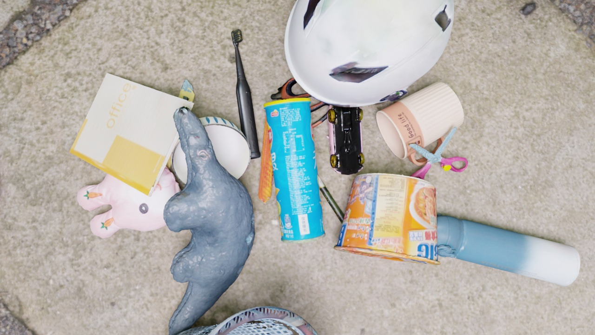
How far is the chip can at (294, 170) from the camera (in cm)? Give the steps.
Edges: (285, 99), (301, 241)
Real size across the view ≈ 21.7 cm
Size in the image = √((301 − 285)² + (241 − 99)²) = 143 px
Focal length ≈ 430 px
Distance = focal length × real size / size in the image = 430 × 21.7 / 143 = 65.3 cm
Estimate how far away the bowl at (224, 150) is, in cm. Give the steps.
Edges: (171, 157), (250, 157)
Real size across the view ≈ 12.1 cm
Size in the image = 250 − 171 = 79 px
Distance = focal length × real size / size in the image = 430 × 12.1 / 79 = 65.9 cm
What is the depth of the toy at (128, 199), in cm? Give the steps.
Edges: (78, 203), (180, 188)
Real size across the view ≈ 16.0 cm
Size in the image = √((180 − 78)² + (203 − 188)²) = 103 px
Distance = focal length × real size / size in the image = 430 × 16.0 / 103 = 66.8 cm
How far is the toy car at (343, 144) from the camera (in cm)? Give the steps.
Edges: (344, 107), (347, 174)
Real size across the view ≈ 10.8 cm
Size in the image = √((347 − 344)² + (174 − 107)²) = 67 px
Distance = focal length × real size / size in the image = 430 × 10.8 / 67 = 69.3 cm
